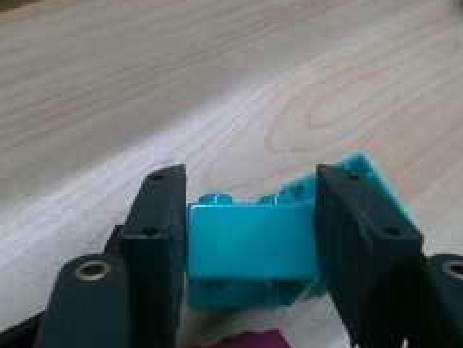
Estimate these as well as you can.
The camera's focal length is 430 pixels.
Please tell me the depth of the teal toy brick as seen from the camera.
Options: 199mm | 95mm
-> 95mm
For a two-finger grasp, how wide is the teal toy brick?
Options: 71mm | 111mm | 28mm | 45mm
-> 28mm
